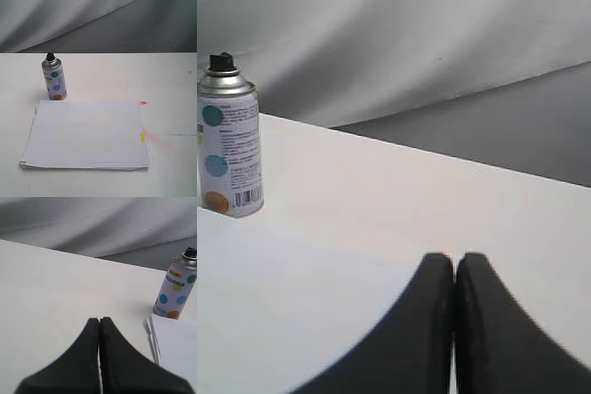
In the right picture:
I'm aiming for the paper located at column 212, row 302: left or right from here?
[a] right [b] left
[b]
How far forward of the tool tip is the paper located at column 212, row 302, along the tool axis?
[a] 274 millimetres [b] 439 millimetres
[a]
